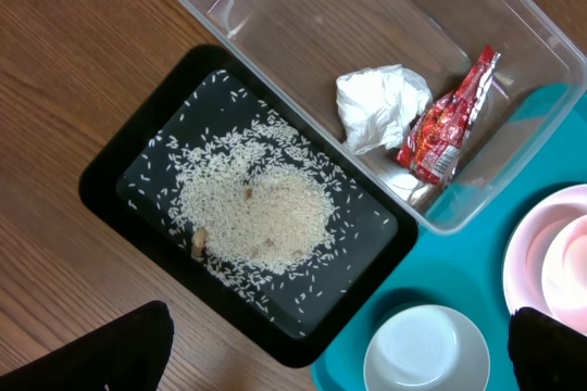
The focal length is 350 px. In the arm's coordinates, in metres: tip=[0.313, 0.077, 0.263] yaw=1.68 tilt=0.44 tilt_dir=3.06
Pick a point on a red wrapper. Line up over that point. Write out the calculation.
Red wrapper: at (429, 152)
Spot straight below the gripper: (318, 223)
Error right in the picture: about 0.100 m
Error up in the picture: about 0.070 m
Picture right, in the arm's axes = (cos(yaw), sin(yaw)) = (cos(1.68), sin(1.68)) = (-0.109, 0.994)
Picture up, in the arm's axes = (-sin(yaw), cos(yaw)) = (-0.994, -0.109)
Move = error right * picture right + error up * picture up = 0.100 * (-0.109, 0.994) + 0.070 * (-0.994, -0.109) = (-0.080, 0.092) m
New position = tip + move = (0.313, 0.077) + (-0.080, 0.092) = (0.233, 0.169) m
Distance to move = sqrt((-0.080)^2 + 0.092^2) = 0.122 m
Lined up before moving (within 0.02 m)? 0.122 >= 0.02, so no
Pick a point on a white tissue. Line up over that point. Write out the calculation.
White tissue: at (383, 93)
Spot straight below the gripper: (318, 223)
Error right in the picture: about 0.053 m
Error up in the picture: about 0.119 m
Picture right, in the arm's axes = (cos(yaw), sin(yaw)) = (cos(1.68), sin(1.68)) = (-0.109, 0.994)
Picture up, in the arm's axes = (-sin(yaw), cos(yaw)) = (-0.994, -0.109)
Move = error right * picture right + error up * picture up = 0.053 * (-0.109, 0.994) + 0.119 * (-0.994, -0.109) = (-0.124, 0.040) m
New position = tip + move = (0.313, 0.077) + (-0.124, 0.040) = (0.189, 0.117) m
Distance to move = sqrt((-0.124)^2 + 0.040^2) = 0.130 m
Lined up before moving (within 0.02 m)? 0.130 >= 0.02, so no
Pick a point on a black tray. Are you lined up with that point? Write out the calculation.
Black tray: at (117, 167)
Spot straight below the gripper: (318, 223)
Error right in the picture: about -0.195 m
Error up in the picture: about 0.053 m
Picture right, in the arm's axes = (cos(yaw), sin(yaw)) = (cos(1.68), sin(1.68)) = (-0.109, 0.994)
Picture up, in the arm's axes = (-sin(yaw), cos(yaw)) = (-0.994, -0.109)
Move = error right * picture right + error up * picture up = -0.195 * (-0.109, 0.994) + 0.053 * (-0.994, -0.109) = (-0.031, -0.200) m
New position = tip + move = (0.313, 0.077) + (-0.031, -0.200) = (0.282, -0.123) m
Distance to move = sqrt((-0.031)^2 + (-0.200)^2) = 0.202 m
Lined up (within 0.02 m)? 0.202 >= 0.02, so no
